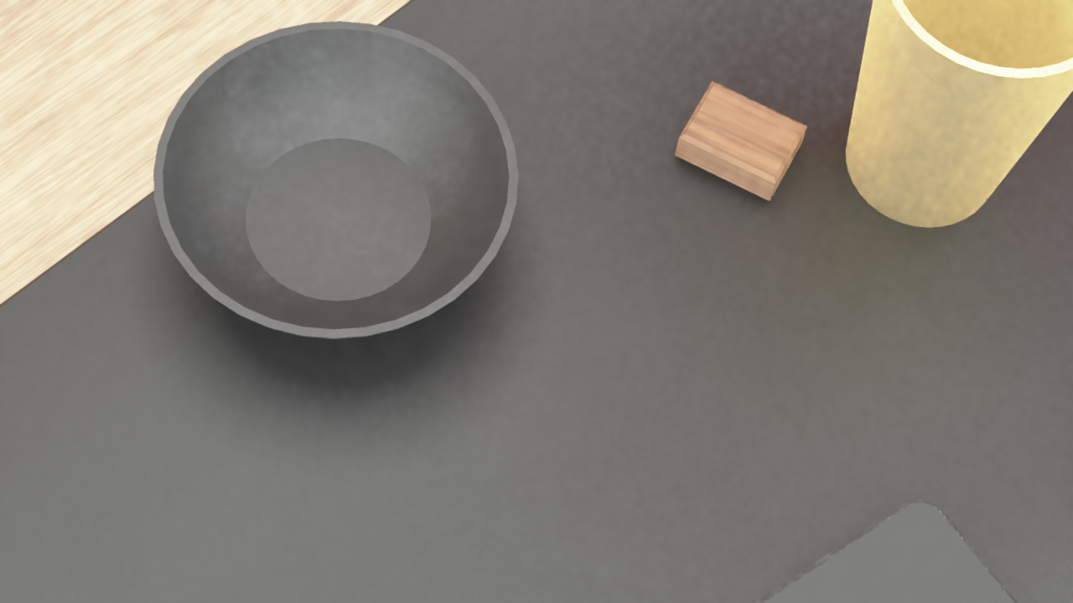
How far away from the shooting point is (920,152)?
685 millimetres

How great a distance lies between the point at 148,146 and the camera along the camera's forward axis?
114.2cm

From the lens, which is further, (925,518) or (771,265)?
(771,265)

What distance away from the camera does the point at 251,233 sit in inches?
28.03

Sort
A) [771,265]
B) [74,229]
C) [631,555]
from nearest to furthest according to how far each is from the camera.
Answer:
[631,555] → [771,265] → [74,229]

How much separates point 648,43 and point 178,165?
0.573 feet

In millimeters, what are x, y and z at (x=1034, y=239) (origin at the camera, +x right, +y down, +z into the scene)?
(171, -21, 735)

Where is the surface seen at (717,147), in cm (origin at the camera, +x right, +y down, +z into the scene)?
(6.1, -5.2, 72.5)

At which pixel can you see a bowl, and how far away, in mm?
(335, 179), 723 mm

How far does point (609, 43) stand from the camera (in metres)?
0.76

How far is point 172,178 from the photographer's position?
69.1cm

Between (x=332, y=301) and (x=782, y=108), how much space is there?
0.572 feet

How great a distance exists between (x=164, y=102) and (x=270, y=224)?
42.8 centimetres

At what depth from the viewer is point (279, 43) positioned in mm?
713

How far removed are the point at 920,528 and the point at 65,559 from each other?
267 mm

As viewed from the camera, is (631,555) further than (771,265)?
No

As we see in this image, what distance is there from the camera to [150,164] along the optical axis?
3.799 feet

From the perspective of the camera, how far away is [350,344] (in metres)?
0.70
